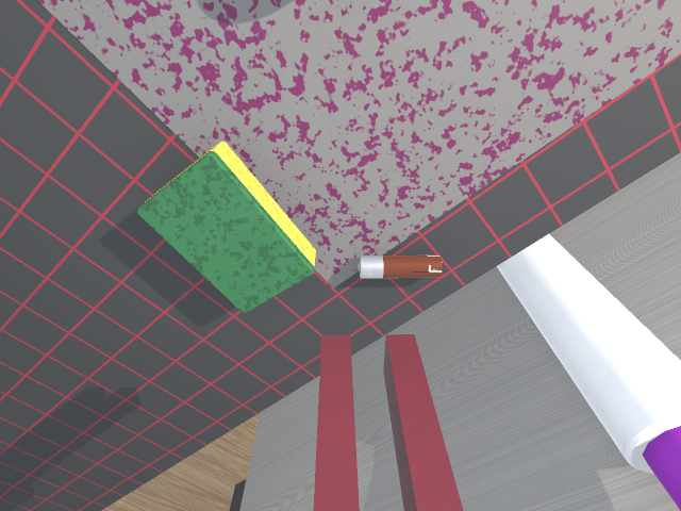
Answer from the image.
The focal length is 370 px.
- Could you figure out which of point (55, 311) and the battery at (399, 266) is farther away? Answer in JSON.
- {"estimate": "point (55, 311)"}
- Compute the depth of the sponge at (230, 229) in camera coordinates. In mm, please. Answer in JSON.
- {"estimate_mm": 199}
- How much further away from here is point (126, 444) than point (133, 45)? In mm, please. Answer in JSON.
- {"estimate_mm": 166}
- Between point (404, 7) and point (118, 432), how much farther out is the latter? In mm, please. Answer in JSON.
- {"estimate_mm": 164}
- How far does the camera sit from point (629, 477)? In mm, please. Answer in JSON.
- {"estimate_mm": 367}
- Less than 300 millimetres between the lens and point (297, 125)? Answer in JSON.
- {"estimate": true}
